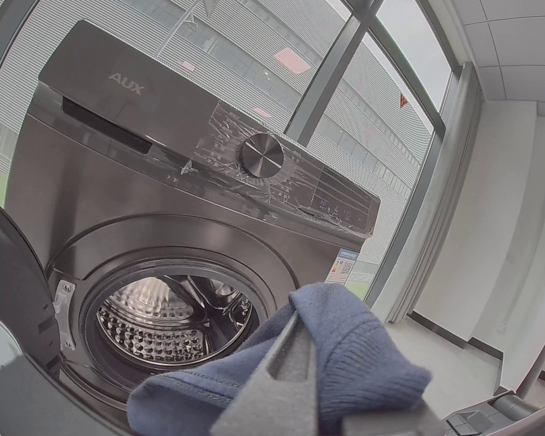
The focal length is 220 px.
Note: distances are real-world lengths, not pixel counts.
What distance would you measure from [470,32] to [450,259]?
7.699 ft

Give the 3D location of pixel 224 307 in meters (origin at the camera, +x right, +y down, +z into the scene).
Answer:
(-0.163, 0.293, 0.716)

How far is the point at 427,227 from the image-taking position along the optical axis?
1.591 m

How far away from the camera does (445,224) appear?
180.5 centimetres

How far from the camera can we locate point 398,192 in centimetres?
172.4

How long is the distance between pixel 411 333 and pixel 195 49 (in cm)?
263.0

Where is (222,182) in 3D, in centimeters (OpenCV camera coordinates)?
(-6.4, -4.3, 27.7)

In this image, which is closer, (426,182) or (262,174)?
(262,174)

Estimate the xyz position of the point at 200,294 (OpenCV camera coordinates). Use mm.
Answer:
(-218, 230, 657)

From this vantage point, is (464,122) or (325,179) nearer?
(325,179)

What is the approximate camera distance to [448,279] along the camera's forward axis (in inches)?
71.52

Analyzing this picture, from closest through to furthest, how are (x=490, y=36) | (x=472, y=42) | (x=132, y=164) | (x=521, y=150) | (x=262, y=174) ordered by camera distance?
(x=132, y=164) → (x=262, y=174) → (x=490, y=36) → (x=472, y=42) → (x=521, y=150)

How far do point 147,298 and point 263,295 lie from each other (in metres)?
0.412

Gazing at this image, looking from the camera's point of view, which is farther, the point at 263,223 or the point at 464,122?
the point at 464,122

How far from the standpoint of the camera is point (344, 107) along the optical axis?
1.181m

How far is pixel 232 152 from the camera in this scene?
0.885 ft

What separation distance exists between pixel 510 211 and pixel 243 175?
2.608m

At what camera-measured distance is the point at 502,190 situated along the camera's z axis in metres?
1.464

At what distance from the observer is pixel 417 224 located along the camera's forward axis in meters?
1.659

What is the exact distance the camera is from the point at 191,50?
0.807 m

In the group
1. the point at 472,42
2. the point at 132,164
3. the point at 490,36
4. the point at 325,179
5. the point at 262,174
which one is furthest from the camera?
the point at 472,42

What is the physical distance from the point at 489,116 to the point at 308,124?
2533 millimetres

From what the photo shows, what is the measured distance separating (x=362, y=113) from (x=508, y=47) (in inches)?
68.84
